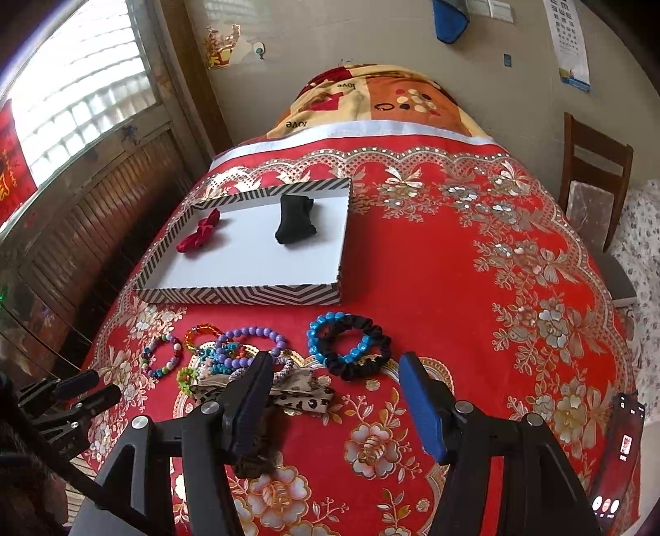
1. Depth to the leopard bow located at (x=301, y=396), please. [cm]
20.2 centimeters
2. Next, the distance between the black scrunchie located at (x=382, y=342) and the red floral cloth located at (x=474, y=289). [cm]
12.8 centimeters
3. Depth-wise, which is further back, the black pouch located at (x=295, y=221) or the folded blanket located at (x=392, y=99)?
the folded blanket
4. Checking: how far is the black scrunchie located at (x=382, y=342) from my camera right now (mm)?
222 millimeters
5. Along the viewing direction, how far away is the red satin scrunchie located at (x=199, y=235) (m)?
0.381 meters
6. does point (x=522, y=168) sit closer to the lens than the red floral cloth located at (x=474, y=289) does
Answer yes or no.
no
